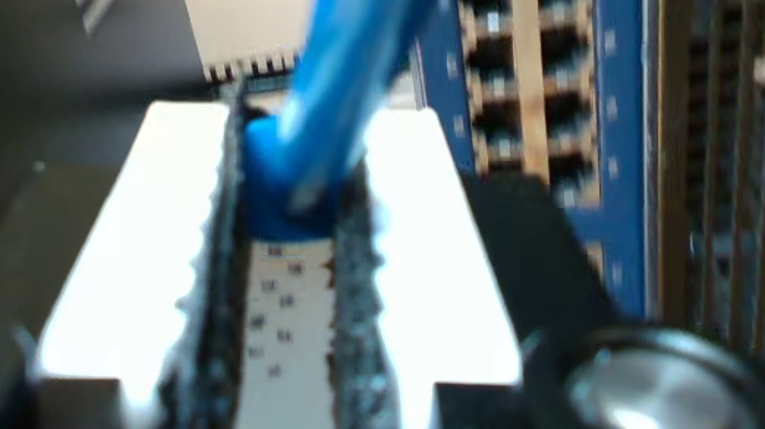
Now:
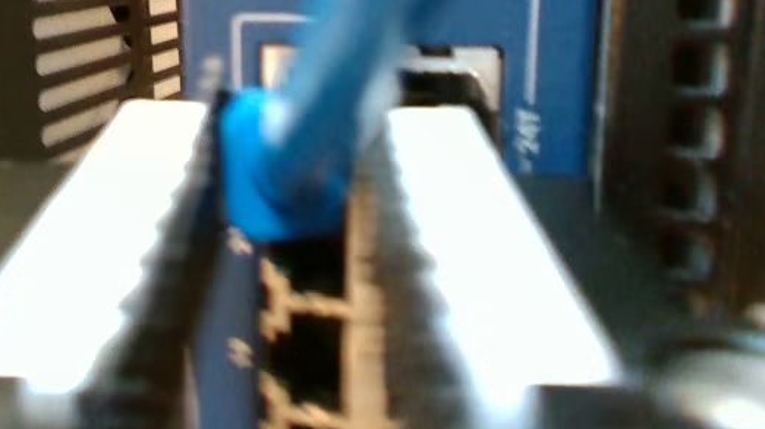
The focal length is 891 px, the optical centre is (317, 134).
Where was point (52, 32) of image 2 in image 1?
out of view
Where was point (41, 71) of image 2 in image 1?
out of view
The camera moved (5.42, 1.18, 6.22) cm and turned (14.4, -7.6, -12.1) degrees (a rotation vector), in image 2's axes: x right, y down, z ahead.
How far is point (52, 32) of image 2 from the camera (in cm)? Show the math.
Same point in image 1: out of view, so can't triangulate
Depth: about 34.4 cm
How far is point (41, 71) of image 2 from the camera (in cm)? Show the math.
Same point in image 1: out of view, so can't triangulate
Depth: about 33.8 cm
